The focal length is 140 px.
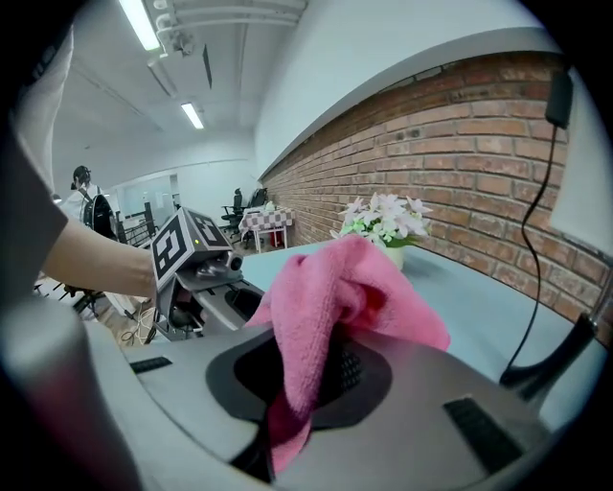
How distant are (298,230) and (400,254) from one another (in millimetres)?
1406

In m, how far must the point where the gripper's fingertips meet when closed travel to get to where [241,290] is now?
0.092

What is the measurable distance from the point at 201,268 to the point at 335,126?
102.4cm

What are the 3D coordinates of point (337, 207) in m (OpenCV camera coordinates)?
(0.205, -0.244, 0.915)

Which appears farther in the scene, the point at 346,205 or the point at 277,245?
the point at 277,245

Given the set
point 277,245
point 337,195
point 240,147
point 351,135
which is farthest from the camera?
point 240,147

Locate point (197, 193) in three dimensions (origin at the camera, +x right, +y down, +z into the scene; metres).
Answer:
(-2.980, -1.420, 3.296)

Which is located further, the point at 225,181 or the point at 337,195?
the point at 225,181

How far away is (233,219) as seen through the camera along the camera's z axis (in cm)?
327.0

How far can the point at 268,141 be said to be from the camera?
74.22 inches

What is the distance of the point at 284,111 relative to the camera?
1110 millimetres

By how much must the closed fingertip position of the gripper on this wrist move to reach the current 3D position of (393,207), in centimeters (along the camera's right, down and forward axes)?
(19.6, -13.4, 17.4)

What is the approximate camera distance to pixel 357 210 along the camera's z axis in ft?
1.079

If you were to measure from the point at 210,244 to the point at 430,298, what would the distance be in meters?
0.391

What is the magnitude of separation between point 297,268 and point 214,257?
0.365ft

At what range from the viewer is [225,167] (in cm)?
343.0

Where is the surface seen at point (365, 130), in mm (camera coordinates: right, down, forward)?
(290, -559, 570)

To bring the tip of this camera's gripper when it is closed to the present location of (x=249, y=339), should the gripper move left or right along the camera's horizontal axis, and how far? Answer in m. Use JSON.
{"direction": "left", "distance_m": 0.023}

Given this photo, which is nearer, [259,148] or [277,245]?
[277,245]

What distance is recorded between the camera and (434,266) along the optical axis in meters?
0.345

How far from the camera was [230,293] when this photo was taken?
14.3 centimetres

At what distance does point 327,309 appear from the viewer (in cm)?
7.6

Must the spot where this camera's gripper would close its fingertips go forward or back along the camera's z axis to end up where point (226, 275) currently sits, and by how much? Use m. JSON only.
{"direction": "forward", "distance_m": 0.051}

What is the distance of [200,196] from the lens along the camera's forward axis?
3.352 metres

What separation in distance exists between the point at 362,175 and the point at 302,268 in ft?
2.428

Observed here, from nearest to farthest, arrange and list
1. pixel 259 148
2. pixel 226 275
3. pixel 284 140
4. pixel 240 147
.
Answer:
pixel 226 275
pixel 284 140
pixel 259 148
pixel 240 147

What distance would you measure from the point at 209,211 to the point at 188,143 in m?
2.037
